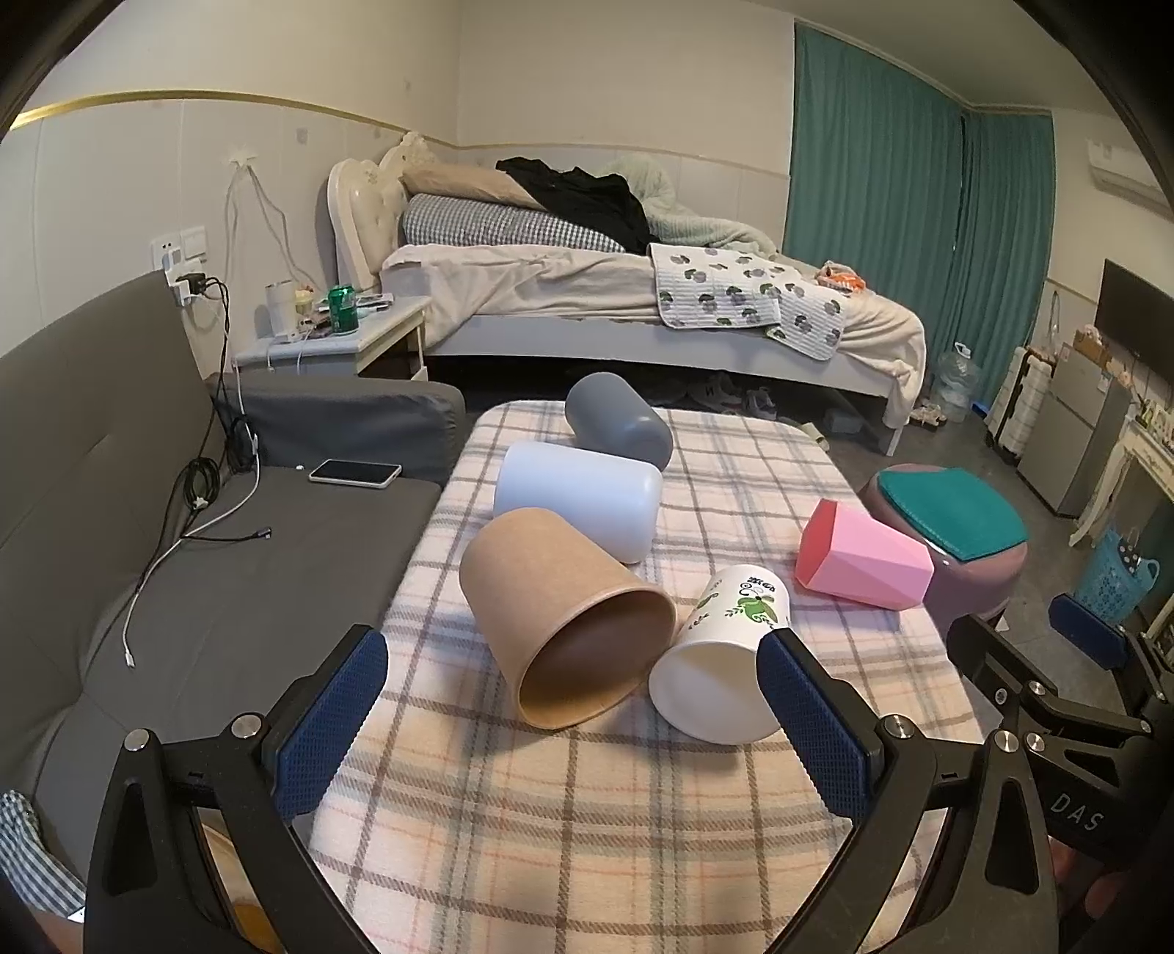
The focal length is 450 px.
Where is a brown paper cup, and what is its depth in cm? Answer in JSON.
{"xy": [593, 647], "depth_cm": 24.4}
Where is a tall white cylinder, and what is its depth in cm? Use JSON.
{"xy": [609, 498], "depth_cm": 28.1}
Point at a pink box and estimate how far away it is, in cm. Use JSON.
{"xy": [853, 558], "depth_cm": 25.0}
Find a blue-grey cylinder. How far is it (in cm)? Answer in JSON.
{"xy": [609, 419], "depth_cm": 36.7}
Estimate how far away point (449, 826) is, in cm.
16.3
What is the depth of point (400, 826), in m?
0.160
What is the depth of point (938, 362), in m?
1.980
